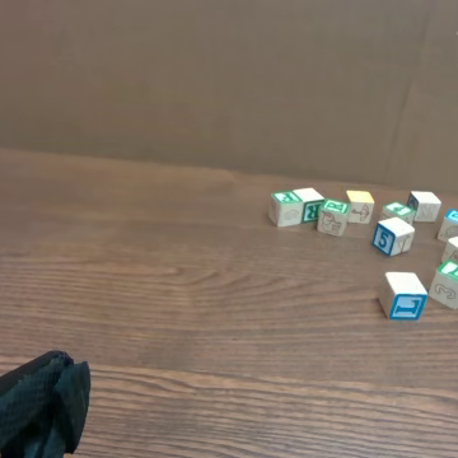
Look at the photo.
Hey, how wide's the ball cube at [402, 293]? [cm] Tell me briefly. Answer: Something like 4.1 cm.
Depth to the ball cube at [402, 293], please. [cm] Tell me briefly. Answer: Somewhere near 35.3 cm.
